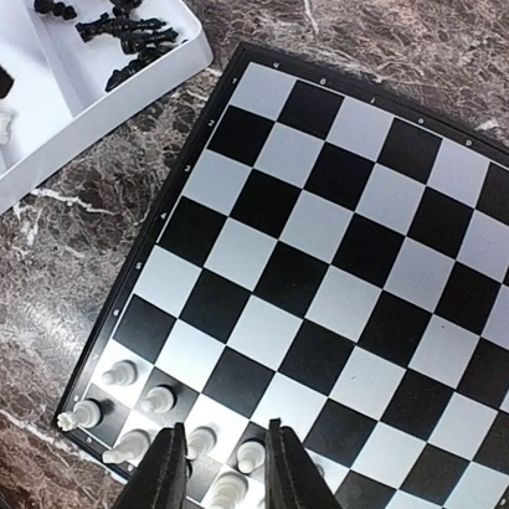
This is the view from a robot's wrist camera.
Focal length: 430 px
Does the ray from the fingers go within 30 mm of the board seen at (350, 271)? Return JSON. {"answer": false}
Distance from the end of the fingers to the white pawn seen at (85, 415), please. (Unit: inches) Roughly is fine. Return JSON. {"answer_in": 7}
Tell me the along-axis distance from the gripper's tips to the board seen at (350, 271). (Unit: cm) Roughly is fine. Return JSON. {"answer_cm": 13}
